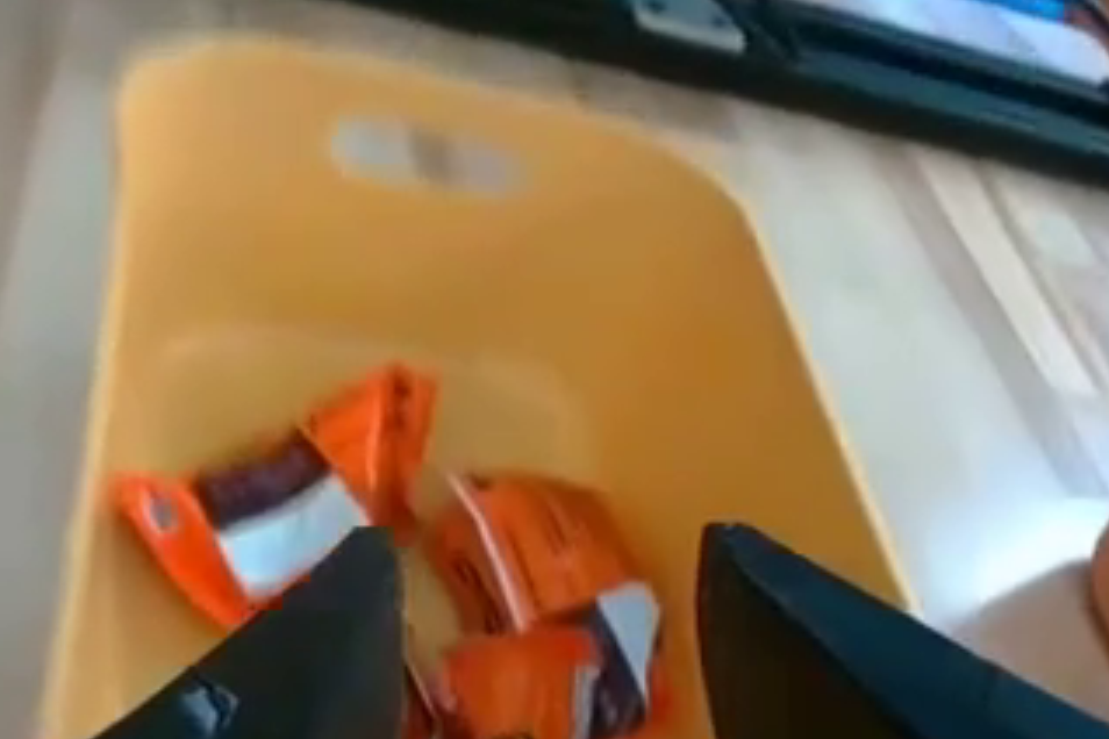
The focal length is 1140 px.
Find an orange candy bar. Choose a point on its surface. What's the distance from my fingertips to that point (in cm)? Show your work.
Where the fingertips would meet: pixel (583, 585), depth ~ 10.9 cm
Orange candy bar: pixel (242, 524), depth ~ 23.7 cm
Forward = object depth - fingertip depth = 23.7 - 10.9 = 12.8 cm
Right of the fingertips ~ -5.9 cm
Down from the fingertips ~ 0.9 cm
Distance = sqrt(forward**2 + right**2 + down**2) = sqrt(12.8**2 + (-5.9)**2 + 0.9**2) = 14.1 cm
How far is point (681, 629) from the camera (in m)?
0.250
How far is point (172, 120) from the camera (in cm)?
23.9
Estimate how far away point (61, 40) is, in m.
0.358
